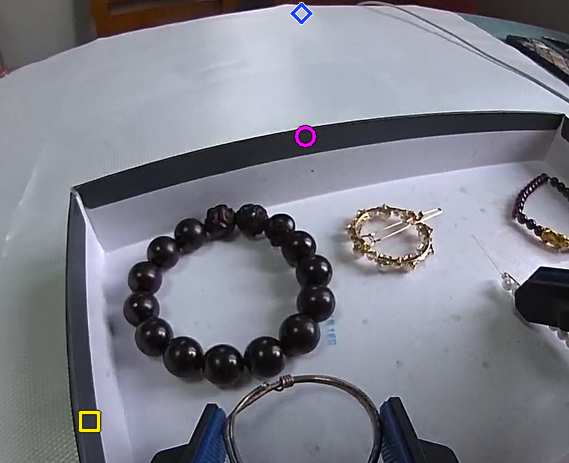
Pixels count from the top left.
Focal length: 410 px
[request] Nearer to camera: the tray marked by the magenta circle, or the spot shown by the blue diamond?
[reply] the tray marked by the magenta circle
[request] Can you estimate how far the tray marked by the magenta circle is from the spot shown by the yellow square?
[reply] 6 inches
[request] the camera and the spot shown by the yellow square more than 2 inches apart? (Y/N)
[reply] Y
